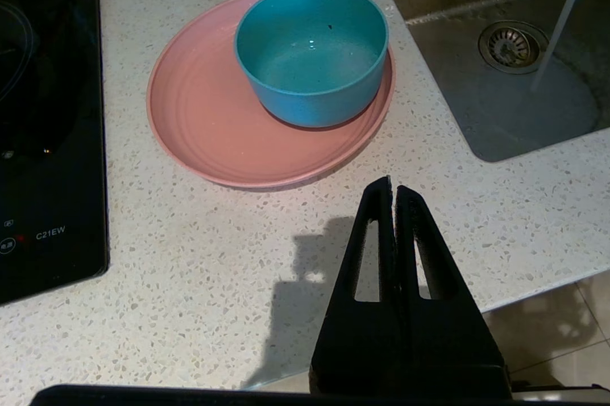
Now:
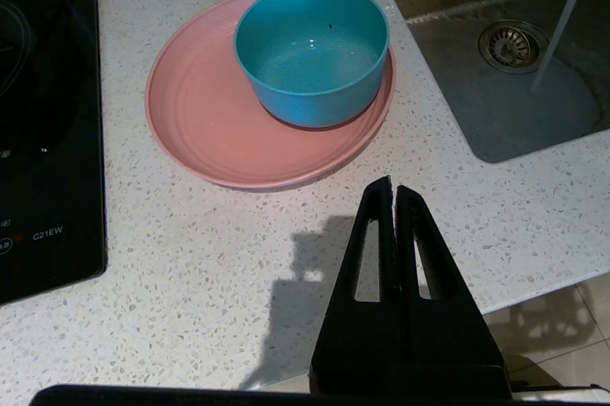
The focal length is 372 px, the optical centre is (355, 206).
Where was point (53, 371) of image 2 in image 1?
[56, 369]
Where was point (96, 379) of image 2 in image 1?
[98, 377]
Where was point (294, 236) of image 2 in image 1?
[294, 235]
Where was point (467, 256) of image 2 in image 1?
[466, 254]
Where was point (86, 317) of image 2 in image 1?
[88, 316]
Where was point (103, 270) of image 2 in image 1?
[105, 269]
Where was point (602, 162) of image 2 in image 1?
[600, 160]
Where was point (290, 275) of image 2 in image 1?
[291, 273]
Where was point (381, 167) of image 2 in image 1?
[380, 167]
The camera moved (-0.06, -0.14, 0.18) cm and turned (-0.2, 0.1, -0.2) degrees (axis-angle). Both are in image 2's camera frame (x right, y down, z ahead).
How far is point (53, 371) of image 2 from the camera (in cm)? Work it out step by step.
In image 1: (56, 369)
Lens distortion: small
With the camera's turn undone = (56, 369) rotated by (0.2, -0.1, 0.2) degrees = (55, 367)
Parallax in y = 367 - 371 = -4 px, too small to triangulate
Estimated depth ≈ 24.5 cm
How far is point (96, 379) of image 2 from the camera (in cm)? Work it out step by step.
In image 1: (98, 377)
Lens distortion: small
With the camera's turn undone = (98, 377) rotated by (0.2, -0.1, 0.2) degrees = (97, 375)
Parallax in y = 375 - 379 = -4 px, too small to triangulate
Estimated depth ≈ 24.2 cm
